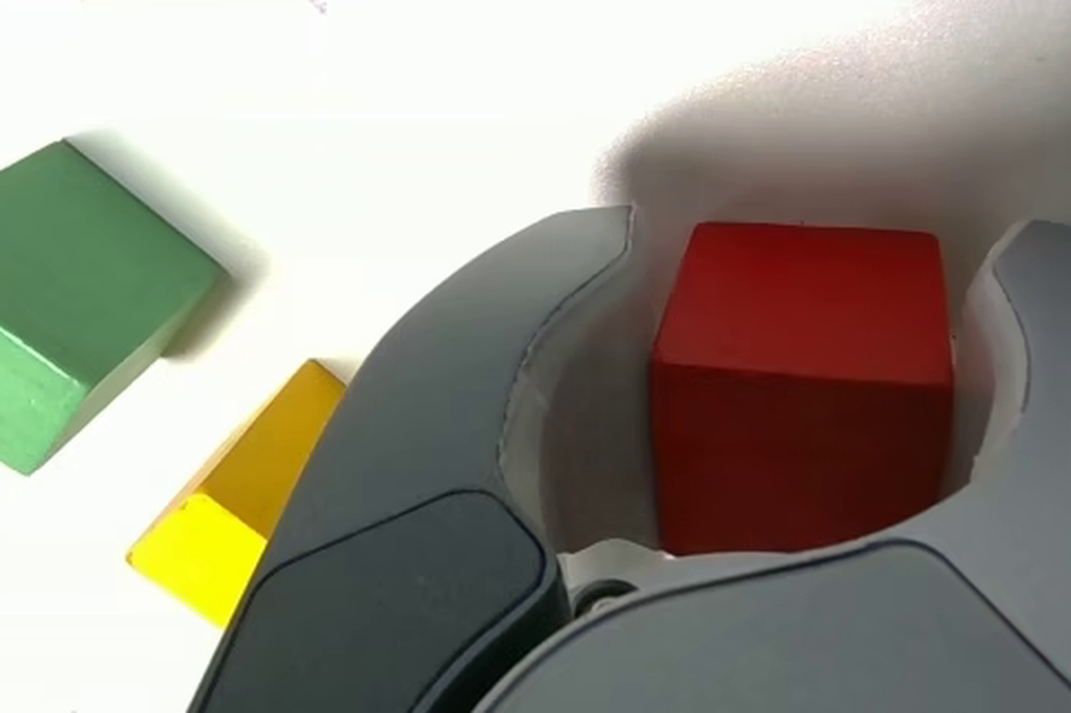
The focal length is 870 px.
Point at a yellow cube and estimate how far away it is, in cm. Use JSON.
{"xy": [199, 548], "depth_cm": 16.9}
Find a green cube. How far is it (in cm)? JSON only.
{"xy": [67, 283], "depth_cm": 15.7}
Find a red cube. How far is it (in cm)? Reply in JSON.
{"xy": [800, 365], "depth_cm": 10.9}
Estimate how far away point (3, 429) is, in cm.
16.2
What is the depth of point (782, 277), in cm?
12.8
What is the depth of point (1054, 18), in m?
0.118
